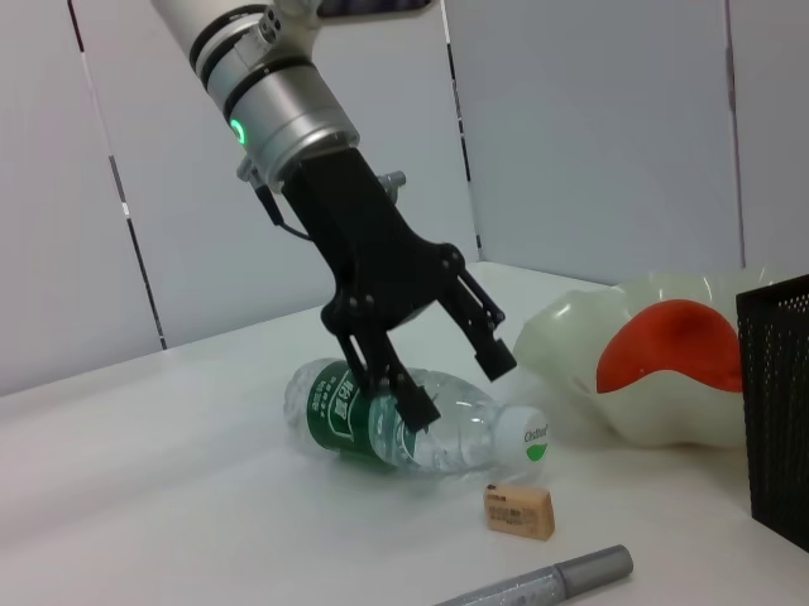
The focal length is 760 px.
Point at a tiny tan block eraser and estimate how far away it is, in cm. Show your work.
Location: (518, 510)
Endpoints: (485, 508), (552, 514)
Size in the image = √((552 − 485)² + (514 − 508)²) = 67 px
Real size ≈ 3.4 cm
Distance = focal length × real size / size in the image = 760 × 3.4 / 67 = 38.6 cm
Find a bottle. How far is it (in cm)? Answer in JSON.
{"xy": [478, 434], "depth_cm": 41.9}
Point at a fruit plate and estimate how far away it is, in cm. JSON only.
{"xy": [666, 409], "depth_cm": 40.3}
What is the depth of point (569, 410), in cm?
50.8
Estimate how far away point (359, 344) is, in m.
0.37
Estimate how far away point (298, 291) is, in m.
0.91
